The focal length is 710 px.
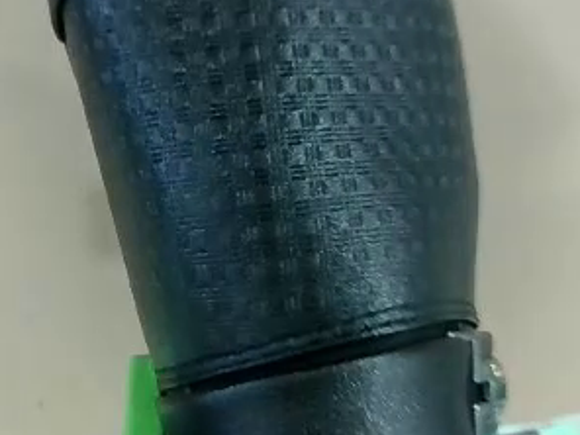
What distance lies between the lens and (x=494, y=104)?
251 mm

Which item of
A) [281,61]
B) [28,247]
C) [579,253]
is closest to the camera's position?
[281,61]

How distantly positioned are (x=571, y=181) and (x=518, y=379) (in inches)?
3.56

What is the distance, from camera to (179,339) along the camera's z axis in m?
0.10

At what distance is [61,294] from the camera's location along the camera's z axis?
0.853ft

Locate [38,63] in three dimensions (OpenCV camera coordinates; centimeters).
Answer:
(-8.5, -5.3, 22.7)

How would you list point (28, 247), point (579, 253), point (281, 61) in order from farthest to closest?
point (579, 253), point (28, 247), point (281, 61)

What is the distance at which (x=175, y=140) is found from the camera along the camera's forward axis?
9.4cm

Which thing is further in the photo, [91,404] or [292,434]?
[91,404]

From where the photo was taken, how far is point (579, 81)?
0.824 ft

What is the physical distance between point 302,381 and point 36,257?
18.6 cm

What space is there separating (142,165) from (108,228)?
16.2 centimetres

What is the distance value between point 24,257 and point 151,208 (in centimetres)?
17.5

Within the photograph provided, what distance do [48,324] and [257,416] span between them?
19.2cm

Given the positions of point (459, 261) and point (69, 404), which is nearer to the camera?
point (459, 261)

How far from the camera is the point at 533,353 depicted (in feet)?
0.97

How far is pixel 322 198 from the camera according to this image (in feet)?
0.31

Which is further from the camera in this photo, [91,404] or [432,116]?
[91,404]

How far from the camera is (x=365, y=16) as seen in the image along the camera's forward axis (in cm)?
9.4

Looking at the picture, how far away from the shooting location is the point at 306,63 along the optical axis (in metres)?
0.09

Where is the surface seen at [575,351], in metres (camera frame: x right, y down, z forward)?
(0.129, 0.059, 0.297)

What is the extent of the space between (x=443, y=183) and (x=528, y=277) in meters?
0.20

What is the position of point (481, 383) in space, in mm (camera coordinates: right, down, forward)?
(30, 25, 106)
